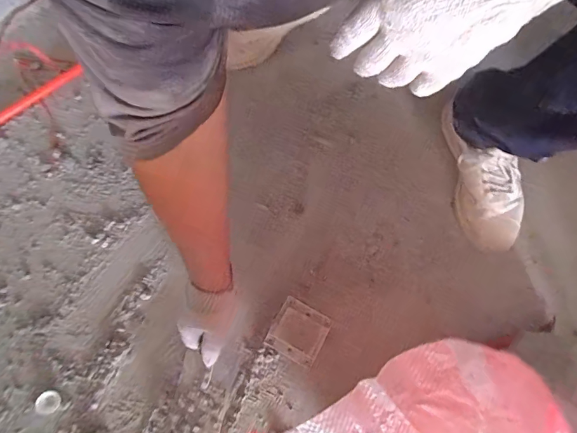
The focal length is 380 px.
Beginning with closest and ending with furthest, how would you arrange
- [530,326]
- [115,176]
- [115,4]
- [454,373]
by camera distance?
[115,4]
[454,373]
[530,326]
[115,176]

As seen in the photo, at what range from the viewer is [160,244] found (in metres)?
0.64

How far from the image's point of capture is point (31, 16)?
74.6 cm

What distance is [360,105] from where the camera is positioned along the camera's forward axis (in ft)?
2.38

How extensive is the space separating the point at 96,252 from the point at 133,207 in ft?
0.31

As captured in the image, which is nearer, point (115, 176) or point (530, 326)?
point (530, 326)

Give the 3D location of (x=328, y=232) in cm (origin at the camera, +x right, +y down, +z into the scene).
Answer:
(6.9, 2.7, 65.8)

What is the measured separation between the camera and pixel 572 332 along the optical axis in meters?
0.58

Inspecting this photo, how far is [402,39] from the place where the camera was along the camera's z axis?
10.59 inches

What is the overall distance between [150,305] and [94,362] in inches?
4.47

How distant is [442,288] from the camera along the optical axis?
622 millimetres

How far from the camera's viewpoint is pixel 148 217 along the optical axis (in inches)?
25.59

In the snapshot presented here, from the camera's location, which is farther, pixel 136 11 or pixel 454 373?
pixel 454 373

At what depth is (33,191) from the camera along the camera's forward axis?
66.8cm

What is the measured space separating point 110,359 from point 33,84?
52.2cm

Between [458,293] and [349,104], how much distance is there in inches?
15.24

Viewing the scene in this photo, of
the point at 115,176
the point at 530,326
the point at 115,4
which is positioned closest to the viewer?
the point at 115,4

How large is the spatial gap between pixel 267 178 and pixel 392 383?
1.557 feet

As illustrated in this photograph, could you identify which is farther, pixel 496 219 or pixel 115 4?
pixel 496 219

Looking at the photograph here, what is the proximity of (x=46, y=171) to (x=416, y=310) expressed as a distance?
0.68m

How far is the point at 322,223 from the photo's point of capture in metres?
0.66

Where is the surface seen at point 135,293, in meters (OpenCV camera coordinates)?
(-0.246, 0.124, 0.614)

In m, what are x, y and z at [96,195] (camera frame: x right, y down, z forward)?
(-0.335, -0.036, 0.664)
